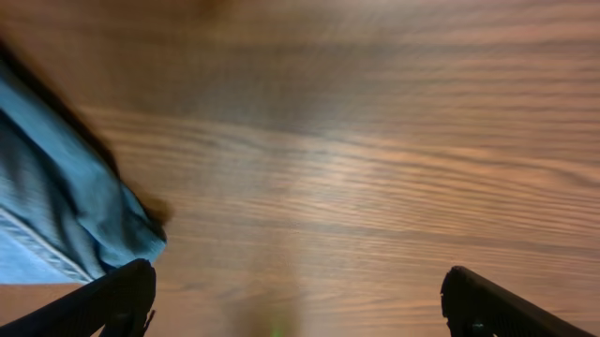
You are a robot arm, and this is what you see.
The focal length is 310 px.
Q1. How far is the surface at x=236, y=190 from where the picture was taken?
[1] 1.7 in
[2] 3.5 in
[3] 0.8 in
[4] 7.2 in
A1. [4] 7.2 in

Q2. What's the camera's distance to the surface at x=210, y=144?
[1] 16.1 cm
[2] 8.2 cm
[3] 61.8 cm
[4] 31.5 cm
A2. [1] 16.1 cm

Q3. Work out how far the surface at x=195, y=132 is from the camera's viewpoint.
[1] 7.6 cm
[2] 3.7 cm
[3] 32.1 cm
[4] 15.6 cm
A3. [4] 15.6 cm

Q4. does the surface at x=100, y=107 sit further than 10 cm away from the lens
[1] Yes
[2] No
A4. [1] Yes

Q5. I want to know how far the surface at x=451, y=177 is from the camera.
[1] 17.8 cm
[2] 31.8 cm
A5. [1] 17.8 cm

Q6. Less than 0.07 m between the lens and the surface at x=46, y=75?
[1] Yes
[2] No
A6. [2] No

